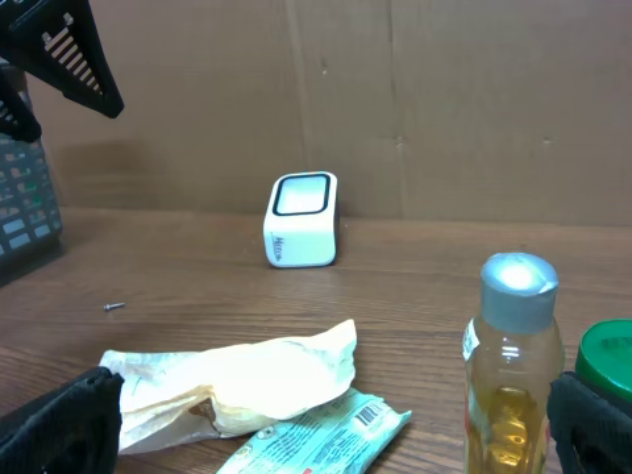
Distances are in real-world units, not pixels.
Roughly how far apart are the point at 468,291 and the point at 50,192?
60.2cm

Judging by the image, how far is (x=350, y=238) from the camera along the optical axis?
0.603 metres

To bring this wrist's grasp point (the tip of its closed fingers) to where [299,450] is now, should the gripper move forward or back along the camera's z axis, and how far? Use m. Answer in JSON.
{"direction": "forward", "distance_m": 0.181}

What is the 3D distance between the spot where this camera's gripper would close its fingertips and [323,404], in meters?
0.227

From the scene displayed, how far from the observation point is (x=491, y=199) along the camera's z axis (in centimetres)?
57.6

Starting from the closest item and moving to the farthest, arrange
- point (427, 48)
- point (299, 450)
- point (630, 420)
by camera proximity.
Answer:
point (630, 420) → point (299, 450) → point (427, 48)

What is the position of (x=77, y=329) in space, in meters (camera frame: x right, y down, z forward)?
(-0.262, 0.102, 0.488)

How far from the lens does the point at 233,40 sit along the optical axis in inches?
25.02

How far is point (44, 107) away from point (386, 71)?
69.0 centimetres

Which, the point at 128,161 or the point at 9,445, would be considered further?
the point at 128,161

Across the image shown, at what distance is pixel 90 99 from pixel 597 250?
524 mm

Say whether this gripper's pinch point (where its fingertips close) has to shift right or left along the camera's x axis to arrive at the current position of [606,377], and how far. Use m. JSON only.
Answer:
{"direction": "right", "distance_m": 0.147}

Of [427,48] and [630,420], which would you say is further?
[427,48]

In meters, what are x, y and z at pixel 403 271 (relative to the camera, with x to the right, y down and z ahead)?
(0.104, 0.041, 0.499)

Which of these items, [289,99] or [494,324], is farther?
[289,99]

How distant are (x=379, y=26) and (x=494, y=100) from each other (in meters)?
0.175

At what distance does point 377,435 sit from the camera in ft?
0.908

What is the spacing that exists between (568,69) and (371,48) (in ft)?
0.791

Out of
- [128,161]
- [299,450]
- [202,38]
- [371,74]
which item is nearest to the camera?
[299,450]

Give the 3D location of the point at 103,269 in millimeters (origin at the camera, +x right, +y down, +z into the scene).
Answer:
(-299, 46, 625)

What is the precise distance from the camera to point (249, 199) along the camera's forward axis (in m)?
0.750

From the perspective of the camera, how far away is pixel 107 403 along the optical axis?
0.306 ft

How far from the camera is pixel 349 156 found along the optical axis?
638 mm

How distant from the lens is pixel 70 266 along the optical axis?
2.136 ft

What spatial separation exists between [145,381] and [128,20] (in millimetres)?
602

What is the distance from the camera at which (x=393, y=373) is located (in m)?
0.354

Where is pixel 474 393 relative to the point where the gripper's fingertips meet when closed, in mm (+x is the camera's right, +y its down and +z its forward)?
(66, 36, 94)
